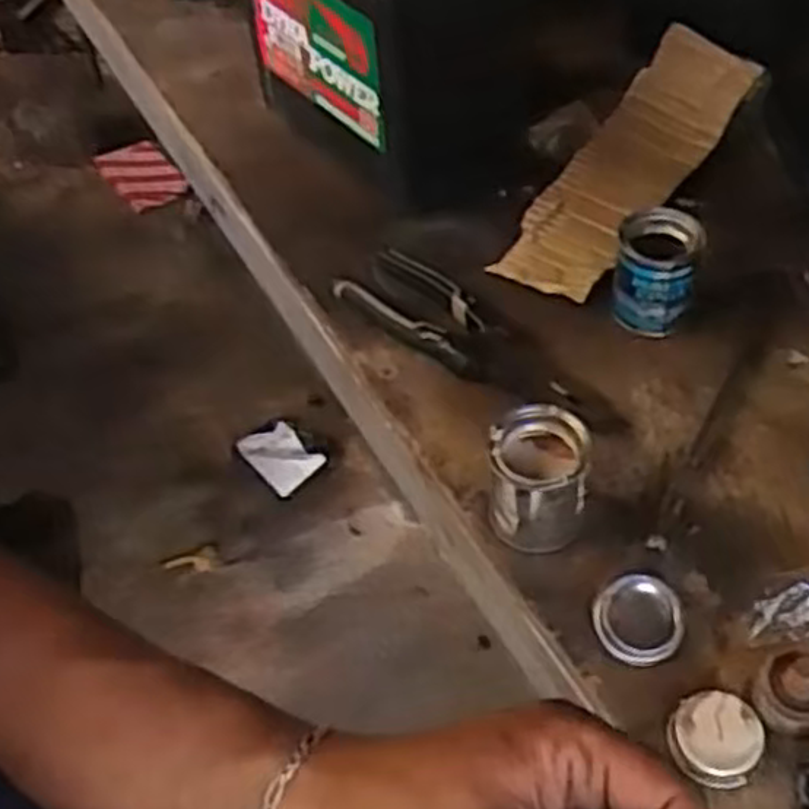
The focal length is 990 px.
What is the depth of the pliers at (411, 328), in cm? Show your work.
Opposite edges: (337, 279), (491, 379)
Real span across the line of sight ≈ 12.0 cm
Span in pixels = √((491 - 337)² + (379 - 279)²) = 184 px
Depth = focal length × real span / span in pixels = 990 × 12.0 / 184 = 64.6 cm
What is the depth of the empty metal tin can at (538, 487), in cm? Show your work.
Opposite edges: (538, 403), (538, 553)
Real span across the line of sight ≈ 8.1 cm
Span in pixels = 553 - 403 = 150 px
Depth = focal length × real span / span in pixels = 990 × 8.1 / 150 = 53.5 cm
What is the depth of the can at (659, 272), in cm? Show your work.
Opposite edges: (659, 206), (659, 337)
Real span across the line of sight ≈ 8.4 cm
Span in pixels = 337 - 206 = 131 px
Depth = focal length × real span / span in pixels = 990 × 8.4 / 131 = 63.5 cm
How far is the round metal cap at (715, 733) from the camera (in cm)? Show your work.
Opposite edges: (666, 739), (766, 739)
Real span across the line of sight ≈ 4.7 cm
Span in pixels = 766 - 666 = 100 px
Depth = focal length × real span / span in pixels = 990 × 4.7 / 100 = 46.5 cm
